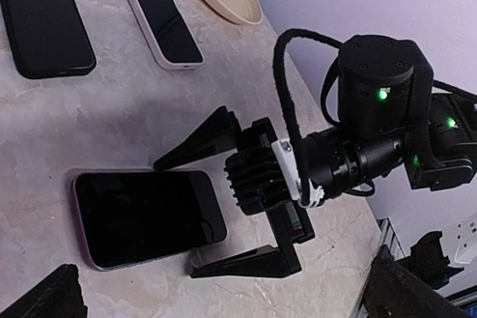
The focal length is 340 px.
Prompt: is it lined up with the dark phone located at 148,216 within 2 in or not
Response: no

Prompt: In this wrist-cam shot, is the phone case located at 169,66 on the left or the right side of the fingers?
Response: Left, as far as I can tell.

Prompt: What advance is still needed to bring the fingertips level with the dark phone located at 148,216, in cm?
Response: 13.1 cm in the pointing direction.

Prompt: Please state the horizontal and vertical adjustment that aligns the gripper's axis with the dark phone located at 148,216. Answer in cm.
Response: The gripper should go 5.7 cm to the left and 9.4 cm down.

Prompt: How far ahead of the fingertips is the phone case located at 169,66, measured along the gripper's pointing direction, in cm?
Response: Around 29.6 cm to go.

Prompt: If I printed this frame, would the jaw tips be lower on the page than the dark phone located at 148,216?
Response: Yes.

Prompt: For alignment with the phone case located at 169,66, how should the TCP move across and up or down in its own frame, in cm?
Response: The sideways and vertical offset from the gripper's axis to the phone case located at 169,66 is 5.7 cm to the left and 2.7 cm down.

